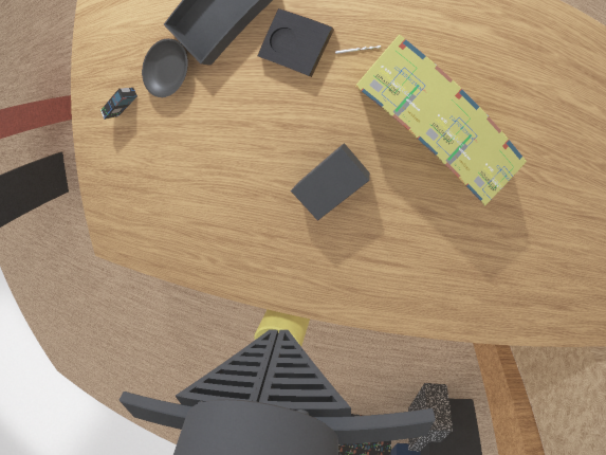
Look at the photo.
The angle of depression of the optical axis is 62 degrees.
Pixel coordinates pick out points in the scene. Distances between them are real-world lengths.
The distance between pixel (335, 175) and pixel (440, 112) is 139 mm.
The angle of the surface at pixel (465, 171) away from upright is 90 degrees.
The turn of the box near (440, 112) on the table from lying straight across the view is 36 degrees.
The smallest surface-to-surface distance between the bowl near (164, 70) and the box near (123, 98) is 36 mm.
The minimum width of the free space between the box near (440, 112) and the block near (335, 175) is 65 mm.
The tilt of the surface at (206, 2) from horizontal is 0 degrees.
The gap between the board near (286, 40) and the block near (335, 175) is 93 mm.
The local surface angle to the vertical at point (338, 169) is 90 degrees.
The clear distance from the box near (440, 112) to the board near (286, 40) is 58 mm.
